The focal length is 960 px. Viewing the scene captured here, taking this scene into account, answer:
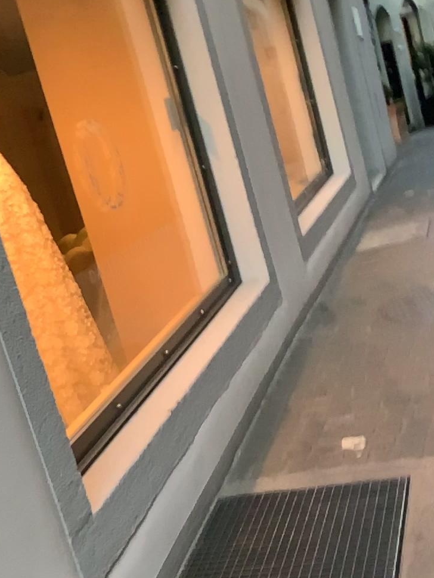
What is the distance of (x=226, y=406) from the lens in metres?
3.54

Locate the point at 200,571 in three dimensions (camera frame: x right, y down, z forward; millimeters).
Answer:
(-50, 821, 2762)

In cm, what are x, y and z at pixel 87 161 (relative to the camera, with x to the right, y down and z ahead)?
(-61, -61, 452)

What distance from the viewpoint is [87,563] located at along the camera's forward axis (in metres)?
2.35

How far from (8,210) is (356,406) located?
1.75 m

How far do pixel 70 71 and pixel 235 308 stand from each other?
142 cm

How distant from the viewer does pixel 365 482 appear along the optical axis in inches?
118

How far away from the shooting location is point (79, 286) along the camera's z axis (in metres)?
4.26

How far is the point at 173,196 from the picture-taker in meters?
4.53

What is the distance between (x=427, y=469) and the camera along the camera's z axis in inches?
117

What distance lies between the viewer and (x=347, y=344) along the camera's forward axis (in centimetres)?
429

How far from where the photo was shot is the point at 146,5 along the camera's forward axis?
439 centimetres

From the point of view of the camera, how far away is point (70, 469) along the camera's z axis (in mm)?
2395

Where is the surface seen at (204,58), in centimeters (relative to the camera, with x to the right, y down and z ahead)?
(-6, -108, 447)
